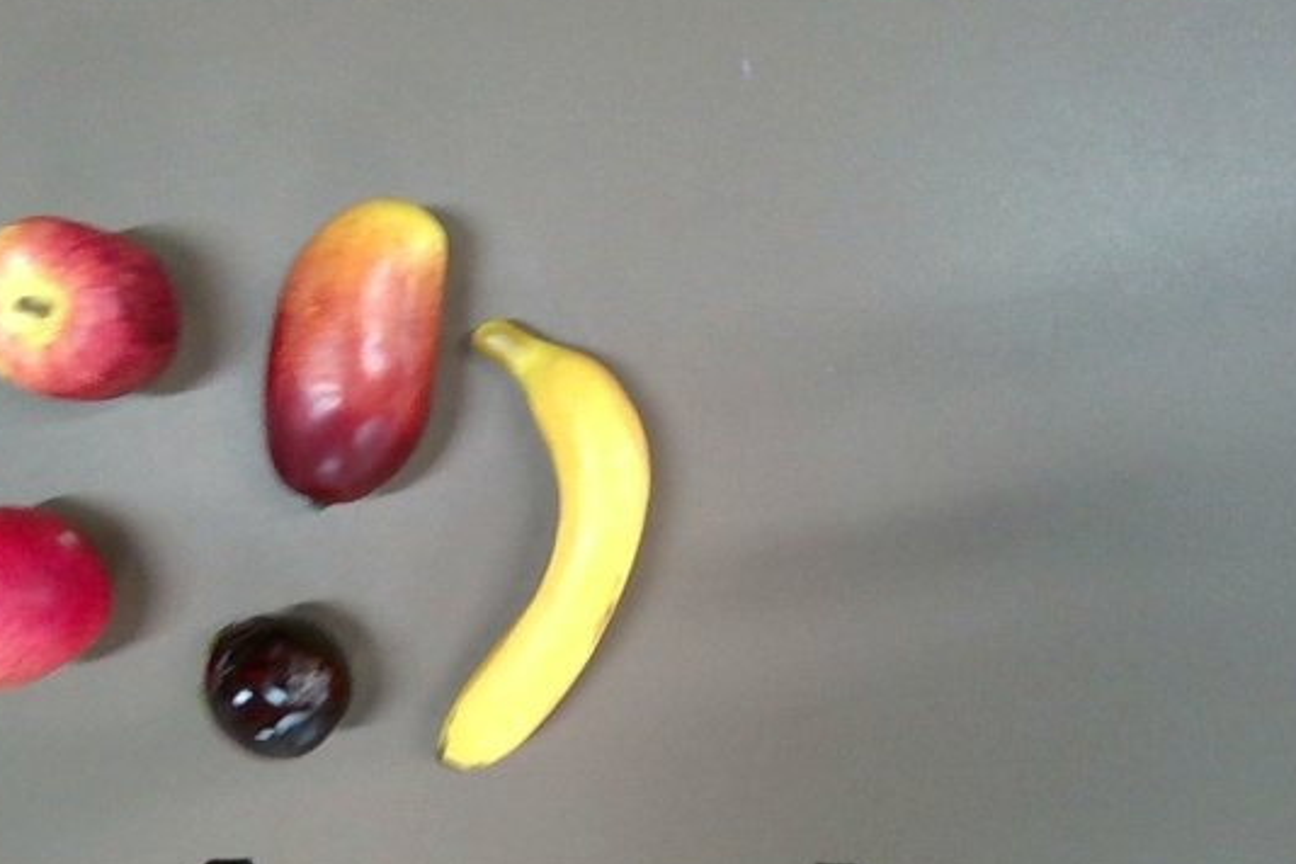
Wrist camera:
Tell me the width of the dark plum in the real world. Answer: ~6.0 centimeters
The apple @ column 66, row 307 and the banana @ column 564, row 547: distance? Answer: ~20.6 centimeters
